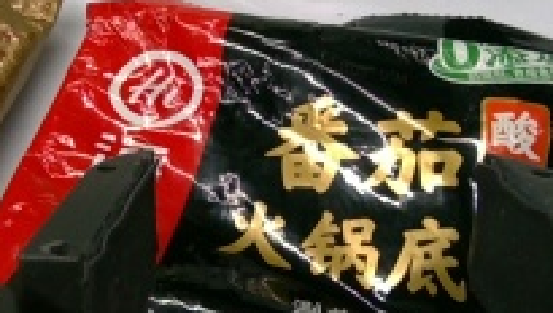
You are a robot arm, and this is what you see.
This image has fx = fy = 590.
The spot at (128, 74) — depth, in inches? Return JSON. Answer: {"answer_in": 6.6}
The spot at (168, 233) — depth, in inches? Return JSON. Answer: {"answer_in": 5.4}
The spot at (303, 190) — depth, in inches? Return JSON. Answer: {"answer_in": 5.8}
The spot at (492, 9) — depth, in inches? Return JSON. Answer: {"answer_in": 8.8}
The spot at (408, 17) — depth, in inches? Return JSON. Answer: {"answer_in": 7.6}
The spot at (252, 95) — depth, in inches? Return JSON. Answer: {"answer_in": 6.3}
